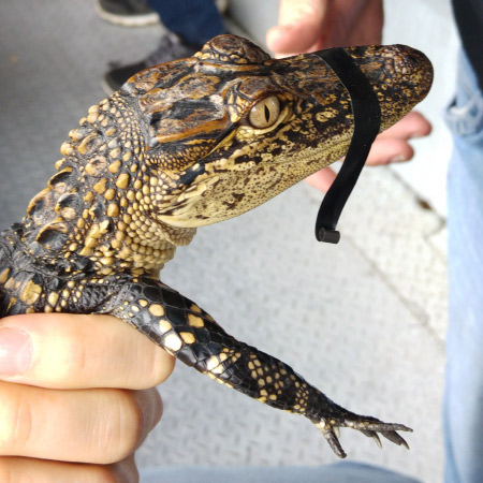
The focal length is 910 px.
the black electrical tape at pixel 356,146 distance from lens (millimeters) = 234
